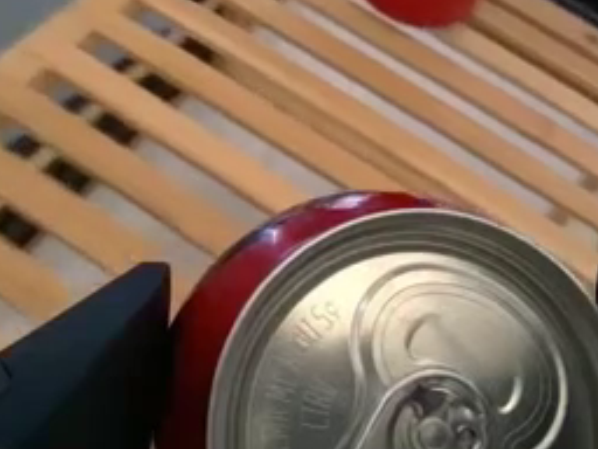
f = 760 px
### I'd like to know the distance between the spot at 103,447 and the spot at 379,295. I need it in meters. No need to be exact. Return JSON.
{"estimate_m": 0.04}

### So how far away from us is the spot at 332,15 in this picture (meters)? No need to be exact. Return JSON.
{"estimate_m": 0.33}

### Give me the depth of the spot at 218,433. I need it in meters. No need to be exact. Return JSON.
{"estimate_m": 0.09}

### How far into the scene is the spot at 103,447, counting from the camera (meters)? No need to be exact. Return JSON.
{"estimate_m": 0.08}

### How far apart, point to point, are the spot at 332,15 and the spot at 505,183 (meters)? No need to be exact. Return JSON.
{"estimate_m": 0.11}

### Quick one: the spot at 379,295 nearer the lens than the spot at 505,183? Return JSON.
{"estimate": true}

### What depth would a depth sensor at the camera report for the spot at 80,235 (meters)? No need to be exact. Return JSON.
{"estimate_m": 0.25}

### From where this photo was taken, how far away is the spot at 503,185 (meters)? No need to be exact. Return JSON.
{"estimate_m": 0.32}

